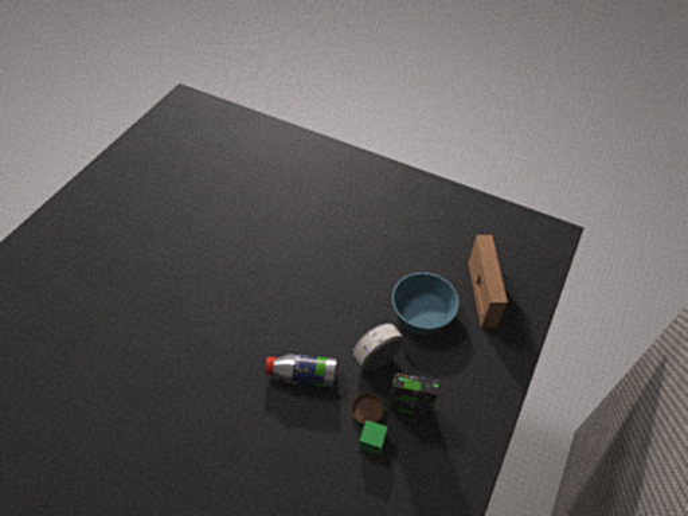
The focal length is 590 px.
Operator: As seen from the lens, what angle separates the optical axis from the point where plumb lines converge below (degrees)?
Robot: 37
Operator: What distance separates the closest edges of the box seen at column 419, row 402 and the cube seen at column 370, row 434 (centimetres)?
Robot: 4
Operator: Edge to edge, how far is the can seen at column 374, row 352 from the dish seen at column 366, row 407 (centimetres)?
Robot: 4
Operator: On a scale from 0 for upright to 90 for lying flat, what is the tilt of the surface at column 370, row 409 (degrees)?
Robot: 90
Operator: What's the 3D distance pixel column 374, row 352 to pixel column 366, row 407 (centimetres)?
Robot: 10
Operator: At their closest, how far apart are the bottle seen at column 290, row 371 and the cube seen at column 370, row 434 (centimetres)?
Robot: 8
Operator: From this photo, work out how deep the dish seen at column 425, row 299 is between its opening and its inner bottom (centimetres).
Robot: 4
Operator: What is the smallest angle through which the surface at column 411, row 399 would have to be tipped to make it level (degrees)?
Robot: 90
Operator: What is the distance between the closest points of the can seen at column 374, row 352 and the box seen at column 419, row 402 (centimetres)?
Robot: 5
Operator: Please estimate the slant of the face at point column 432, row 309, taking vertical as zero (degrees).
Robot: 90
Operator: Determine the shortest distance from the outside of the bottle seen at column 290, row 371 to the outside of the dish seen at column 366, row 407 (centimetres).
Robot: 4
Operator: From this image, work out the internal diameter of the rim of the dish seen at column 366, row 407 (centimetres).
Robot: 5
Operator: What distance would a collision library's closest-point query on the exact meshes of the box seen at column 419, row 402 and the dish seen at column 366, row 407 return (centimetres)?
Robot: 1
